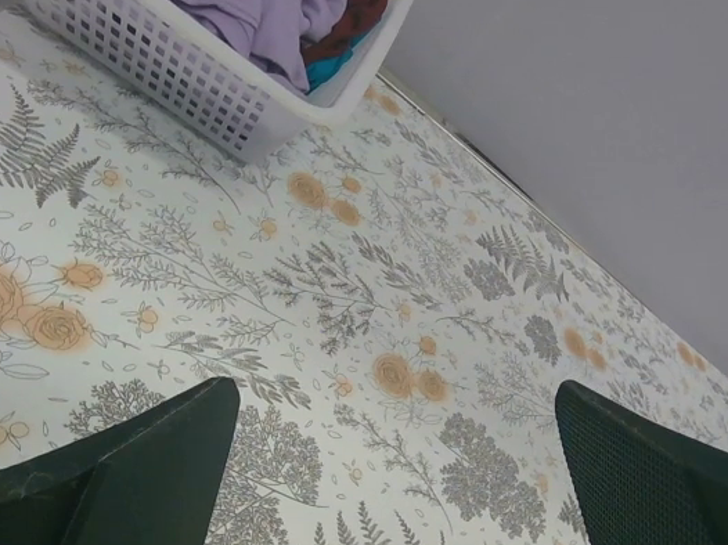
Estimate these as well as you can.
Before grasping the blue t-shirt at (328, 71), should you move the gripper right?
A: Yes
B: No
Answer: B
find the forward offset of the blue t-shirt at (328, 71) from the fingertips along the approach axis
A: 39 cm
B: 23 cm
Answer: A
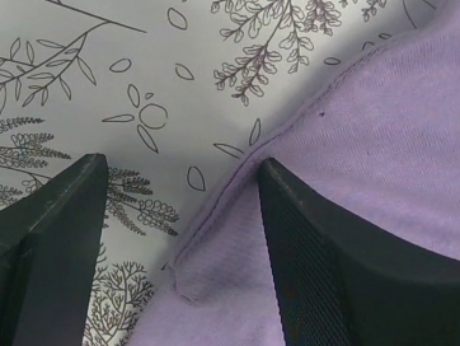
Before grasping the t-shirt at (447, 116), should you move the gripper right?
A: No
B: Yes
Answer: B
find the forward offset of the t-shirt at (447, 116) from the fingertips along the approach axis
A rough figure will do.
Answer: 1 cm
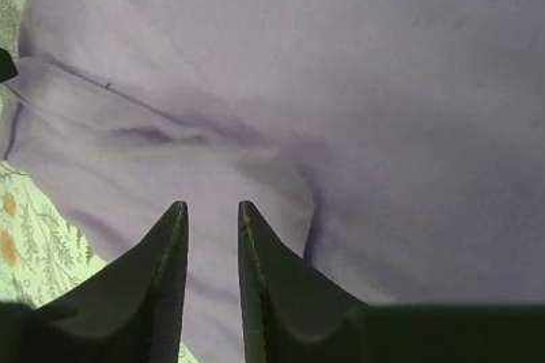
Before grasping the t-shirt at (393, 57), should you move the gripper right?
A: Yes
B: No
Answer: A
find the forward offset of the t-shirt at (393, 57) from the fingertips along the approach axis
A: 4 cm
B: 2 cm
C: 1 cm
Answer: A
